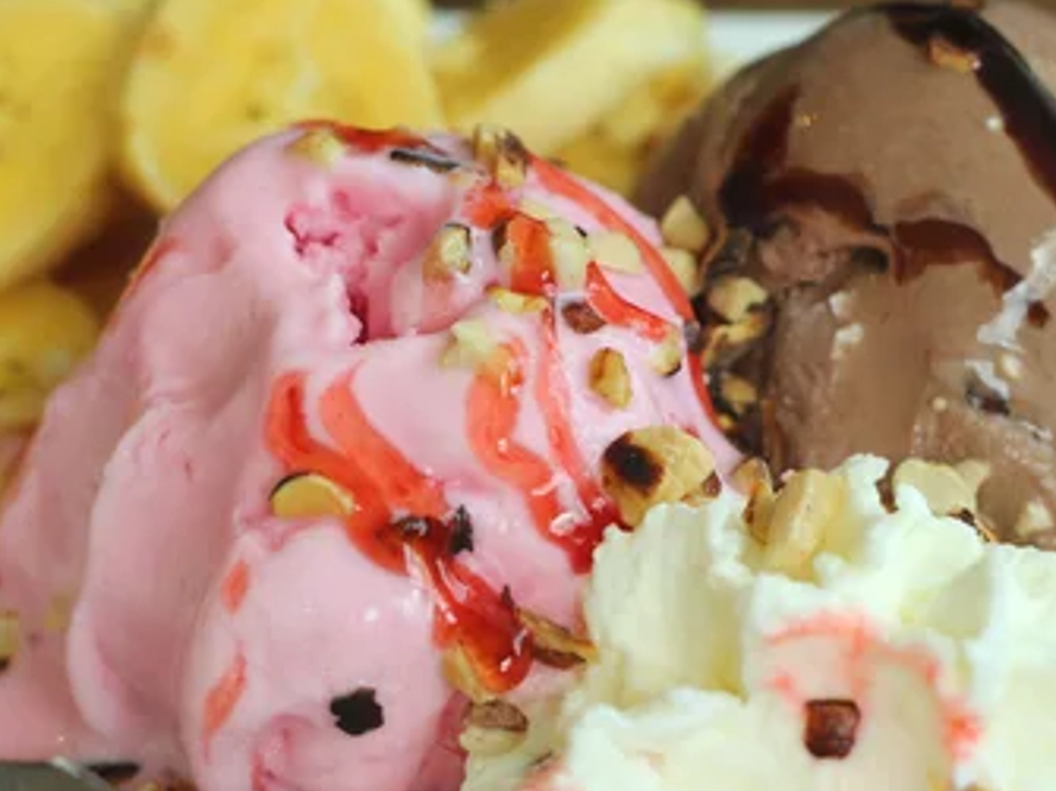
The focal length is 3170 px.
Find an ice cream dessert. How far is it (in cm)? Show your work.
Location: (354, 480)
Edges: (197, 783), (524, 152)
Span in pixels = √((524 − 197)² + (783 − 152)²) = 711 px
Physical span ≈ 6.0 cm
Distance = focal length × physical span ÷ span in pixels = 3170 × 6.0 ÷ 711 = 26.8 cm
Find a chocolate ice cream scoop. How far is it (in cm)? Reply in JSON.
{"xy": [1048, 300], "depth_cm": 27.9}
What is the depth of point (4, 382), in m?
0.314
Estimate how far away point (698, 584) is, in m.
0.253
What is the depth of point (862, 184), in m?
0.284
